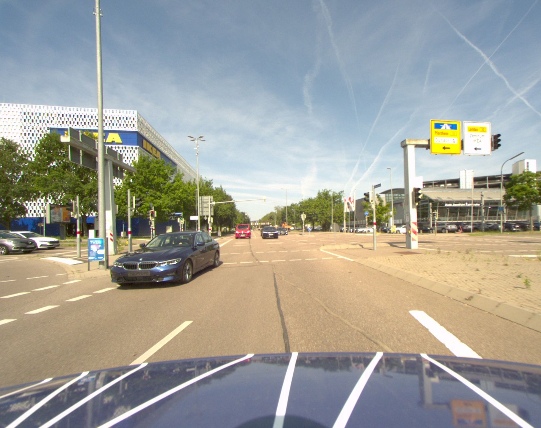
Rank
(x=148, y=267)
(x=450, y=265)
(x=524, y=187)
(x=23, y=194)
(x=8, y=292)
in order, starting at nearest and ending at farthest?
(x=148, y=267)
(x=450, y=265)
(x=8, y=292)
(x=524, y=187)
(x=23, y=194)

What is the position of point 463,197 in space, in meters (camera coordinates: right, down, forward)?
(42.06, -3.56, 50.44)

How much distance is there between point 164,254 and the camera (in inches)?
285

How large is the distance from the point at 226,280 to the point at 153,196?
46.4 metres

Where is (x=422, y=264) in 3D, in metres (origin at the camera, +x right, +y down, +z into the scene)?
(5.06, 1.68, 7.72)

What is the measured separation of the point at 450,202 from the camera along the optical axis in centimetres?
5021

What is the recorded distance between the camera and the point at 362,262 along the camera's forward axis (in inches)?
353

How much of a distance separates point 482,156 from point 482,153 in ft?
0.50

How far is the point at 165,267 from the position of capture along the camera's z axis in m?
6.53

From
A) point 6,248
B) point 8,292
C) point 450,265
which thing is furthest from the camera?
point 6,248

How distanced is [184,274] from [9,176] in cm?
5592

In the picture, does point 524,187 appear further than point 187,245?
Yes

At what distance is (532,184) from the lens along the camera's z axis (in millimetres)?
27198

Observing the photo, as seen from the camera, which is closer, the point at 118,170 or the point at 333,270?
the point at 333,270

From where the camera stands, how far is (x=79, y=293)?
7.35m

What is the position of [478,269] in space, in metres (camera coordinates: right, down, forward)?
(5.94, 1.58, 6.45)

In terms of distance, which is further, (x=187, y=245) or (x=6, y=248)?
(x=6, y=248)

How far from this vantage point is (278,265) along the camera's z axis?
1022cm

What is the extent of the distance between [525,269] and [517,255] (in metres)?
5.35

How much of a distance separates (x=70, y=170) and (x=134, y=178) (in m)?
11.0

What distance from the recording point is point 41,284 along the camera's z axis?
28.8ft

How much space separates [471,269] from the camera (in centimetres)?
663

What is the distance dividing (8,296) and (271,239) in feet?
74.8
